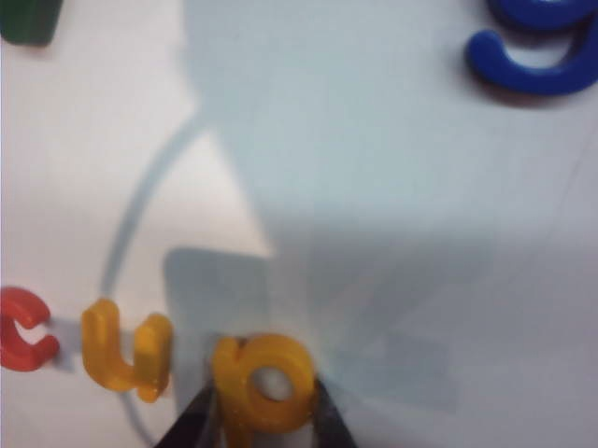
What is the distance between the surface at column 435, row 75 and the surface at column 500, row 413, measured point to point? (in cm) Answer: approximately 7.2 centimeters
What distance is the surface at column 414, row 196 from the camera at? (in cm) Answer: approximately 8.2 centimeters
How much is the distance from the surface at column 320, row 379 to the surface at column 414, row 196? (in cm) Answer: approximately 4.9 centimeters
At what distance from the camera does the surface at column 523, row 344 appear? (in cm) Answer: approximately 8.6 centimeters
